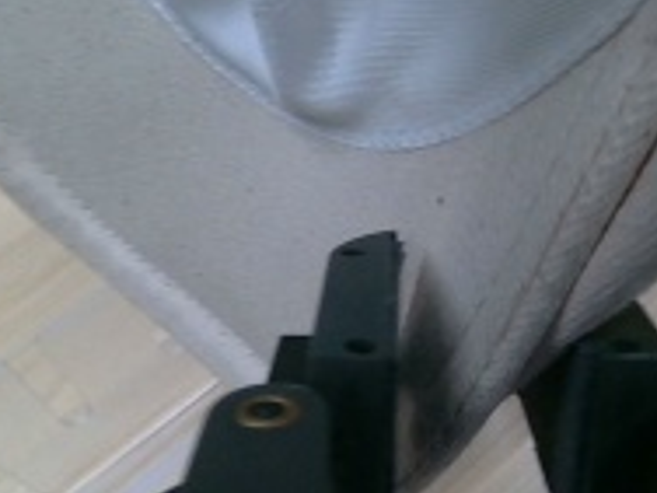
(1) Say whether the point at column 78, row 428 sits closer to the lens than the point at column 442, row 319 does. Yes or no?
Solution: no
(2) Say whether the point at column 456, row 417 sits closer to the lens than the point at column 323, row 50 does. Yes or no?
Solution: yes
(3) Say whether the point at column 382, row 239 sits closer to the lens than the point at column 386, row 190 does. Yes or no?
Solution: yes
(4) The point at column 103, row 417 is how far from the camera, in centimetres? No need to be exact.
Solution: about 26 cm
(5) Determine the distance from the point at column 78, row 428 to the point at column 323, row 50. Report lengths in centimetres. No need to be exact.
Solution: about 16 cm
